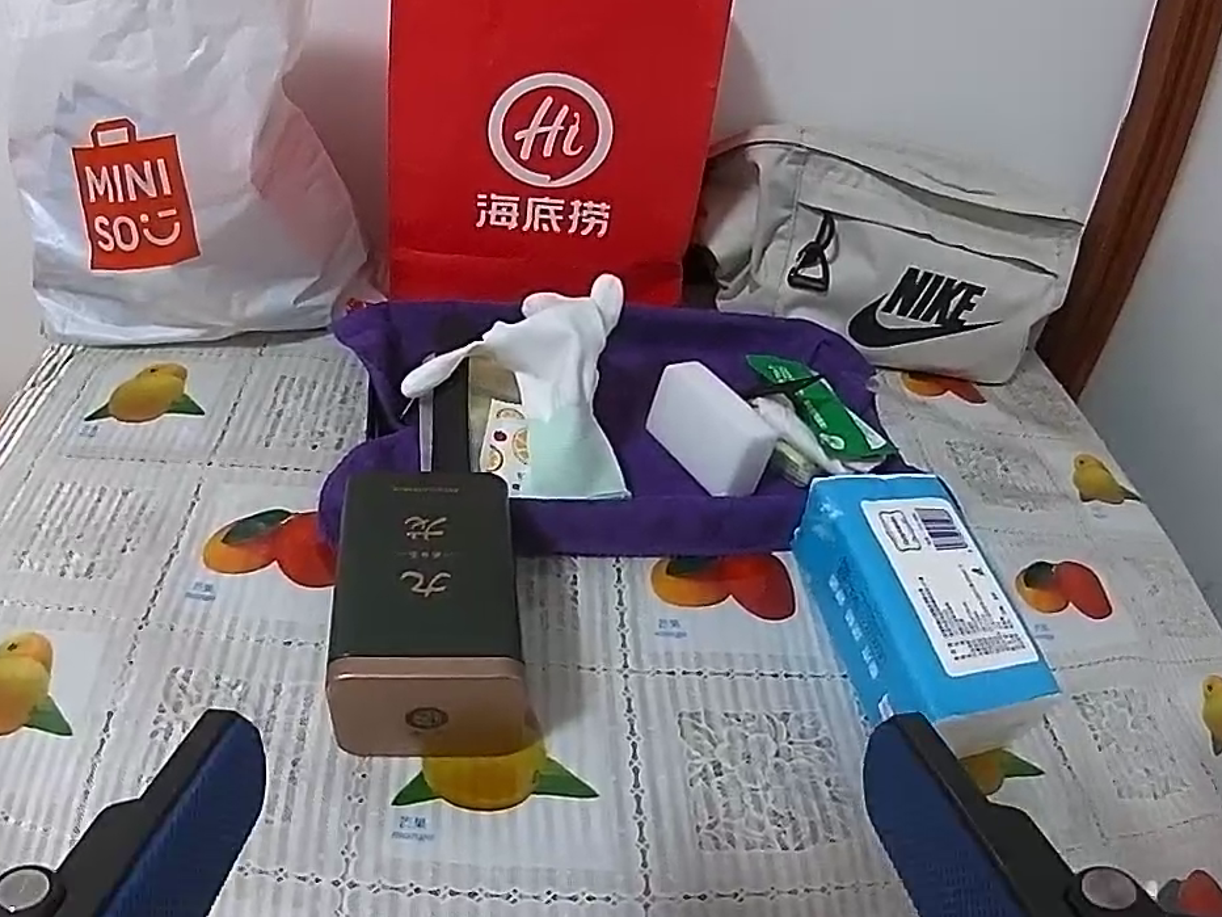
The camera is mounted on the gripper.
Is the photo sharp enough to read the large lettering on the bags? Yes, the large lettering is clear, though finer print looks soft.
Between the dark green box at pixel (x=426, y=605) and the green packet at pixel (x=821, y=415), which is at greater depth? green packet
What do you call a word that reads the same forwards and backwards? It is called a palindrome.
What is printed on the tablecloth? Mangoes with green leaves
Depth reading at the grey Nike bag at pixel (x=893, y=270) in centimetres? Roughly is fine. Digits only. 58
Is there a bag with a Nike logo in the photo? Yes, a pale bag at the back right has a Nike logo on it.
Tell me the distance from the viewpoint to the red paper bag at pixel (x=552, y=126). (Unit: centimetres) Roughly is fine. Digits only. 51
